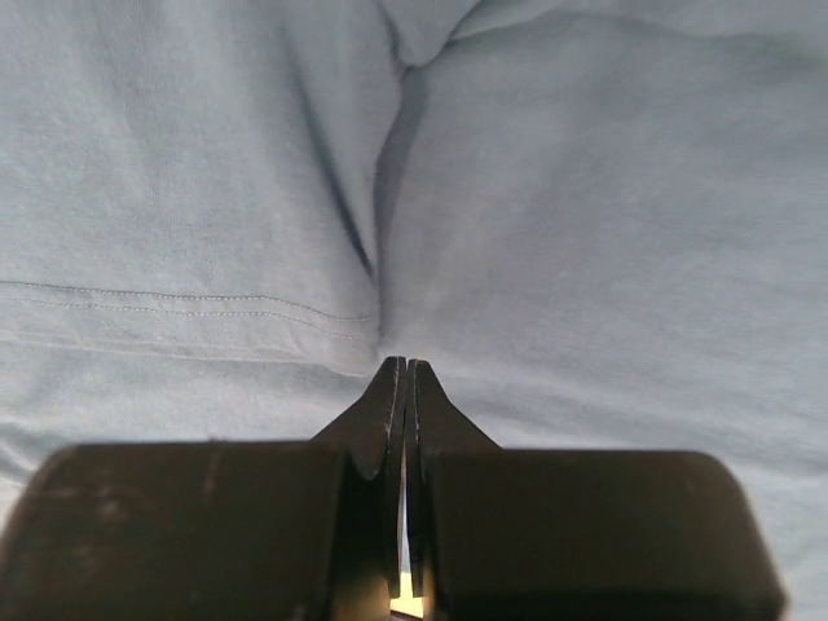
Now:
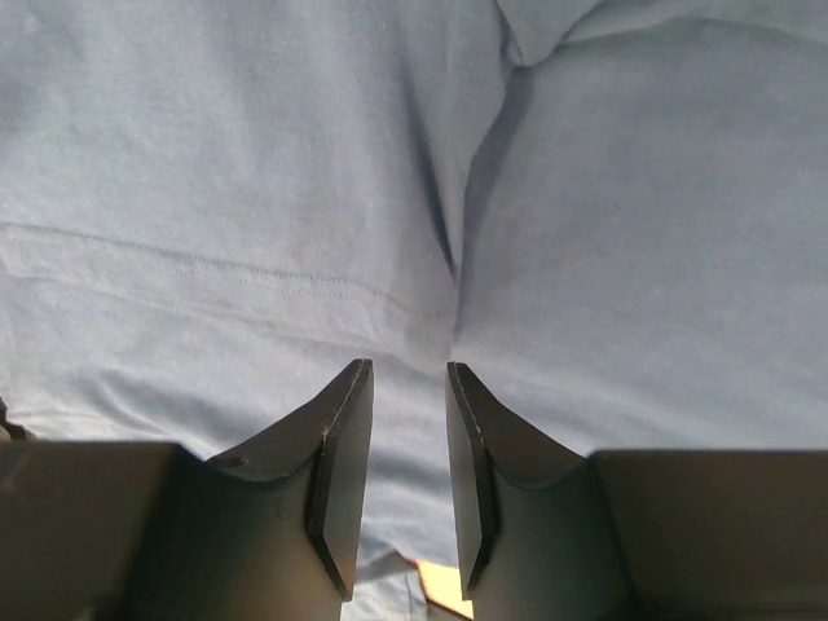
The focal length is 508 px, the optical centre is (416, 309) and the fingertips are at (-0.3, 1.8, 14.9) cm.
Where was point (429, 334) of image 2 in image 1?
[355, 339]
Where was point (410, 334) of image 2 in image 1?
[336, 341]
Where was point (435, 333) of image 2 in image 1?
[361, 336]
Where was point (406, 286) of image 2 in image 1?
[326, 294]
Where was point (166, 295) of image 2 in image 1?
[63, 333]
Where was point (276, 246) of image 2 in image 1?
[180, 269]
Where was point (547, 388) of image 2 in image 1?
[473, 379]
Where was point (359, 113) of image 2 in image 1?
[254, 124]
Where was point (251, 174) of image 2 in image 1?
[145, 194]
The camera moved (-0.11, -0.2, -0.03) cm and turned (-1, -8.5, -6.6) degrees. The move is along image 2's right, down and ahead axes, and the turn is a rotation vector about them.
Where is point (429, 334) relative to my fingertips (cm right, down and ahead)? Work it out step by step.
In image 1: (355, 339)
Lens distortion: small
With the camera's turn undone = (355, 339) rotated by (1, 8.5, 6.6) degrees = (428, 327)
Disparity in y = 327 − 334 = -7 px, too small to triangulate
Depth ≈ 17.7 cm
Right of the camera = (x − centre x) × depth / focal length = (429 − 416) × 17.7 / 508 = 0.5 cm
Down from the camera = (y − centre y) × depth / focal length = (334 − 309) × 17.7 / 508 = 0.9 cm
Offset = (right, down, depth) − fingertips = (0.5, 0.9, 17.7) − (-0.3, 1.8, 14.9) = (0.8, -0.9, 2.8) cm
Would the fingertips close on that exact spot? no
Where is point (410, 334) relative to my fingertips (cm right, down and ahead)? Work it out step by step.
In image 1: (336, 341)
Lens distortion: small
With the camera's turn undone = (336, 341) rotated by (1, 8.5, 6.6) degrees = (409, 327)
Disparity in y = 327 − 334 = -7 px, too small to triangulate
Depth ≈ 18.0 cm
Right of the camera = (x − centre x) × depth / focal length = (410 − 416) × 18.0 / 508 = -0.2 cm
Down from the camera = (y − centre y) × depth / focal length = (334 − 309) × 18.0 / 508 = 0.9 cm
Offset = (right, down, depth) − fingertips = (-0.2, 0.9, 18.0) − (-0.3, 1.8, 14.9) = (0.1, -0.9, 3.1) cm
Would the fingertips close on that exact spot? no
